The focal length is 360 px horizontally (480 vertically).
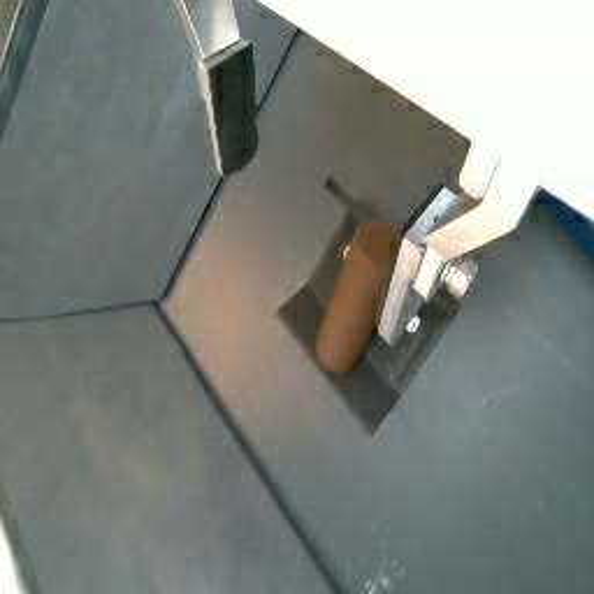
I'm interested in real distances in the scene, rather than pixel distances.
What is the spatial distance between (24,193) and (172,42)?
0.666 feet

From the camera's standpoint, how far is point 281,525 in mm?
359

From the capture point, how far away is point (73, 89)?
1.196ft

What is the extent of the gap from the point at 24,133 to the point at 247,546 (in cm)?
38.7

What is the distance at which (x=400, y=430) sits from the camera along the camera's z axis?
0.327m

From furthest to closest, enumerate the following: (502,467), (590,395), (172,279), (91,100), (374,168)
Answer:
(172,279) → (91,100) → (374,168) → (502,467) → (590,395)

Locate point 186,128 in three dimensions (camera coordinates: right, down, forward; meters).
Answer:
(-0.113, -0.138, 0.394)

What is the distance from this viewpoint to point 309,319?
345mm

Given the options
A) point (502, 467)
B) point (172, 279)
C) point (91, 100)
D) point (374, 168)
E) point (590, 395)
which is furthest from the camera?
point (172, 279)

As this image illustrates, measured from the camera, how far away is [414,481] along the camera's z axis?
0.320 meters

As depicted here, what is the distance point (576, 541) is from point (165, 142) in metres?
0.456

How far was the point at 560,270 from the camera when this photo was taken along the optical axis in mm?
278

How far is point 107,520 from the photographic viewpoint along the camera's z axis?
0.346 m

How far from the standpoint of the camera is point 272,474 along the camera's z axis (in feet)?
1.258

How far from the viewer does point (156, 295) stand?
0.451 meters

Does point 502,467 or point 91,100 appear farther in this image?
point 91,100

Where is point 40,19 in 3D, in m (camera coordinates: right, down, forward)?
(-0.237, -0.198, 0.342)

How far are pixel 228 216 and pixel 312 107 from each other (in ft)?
0.424

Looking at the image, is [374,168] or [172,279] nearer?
[374,168]

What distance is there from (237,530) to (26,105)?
383 mm

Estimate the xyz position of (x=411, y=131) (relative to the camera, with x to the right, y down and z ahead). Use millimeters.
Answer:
(111, -114, 330)

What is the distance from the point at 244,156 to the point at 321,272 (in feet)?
0.661

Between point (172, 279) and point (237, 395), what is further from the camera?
point (172, 279)
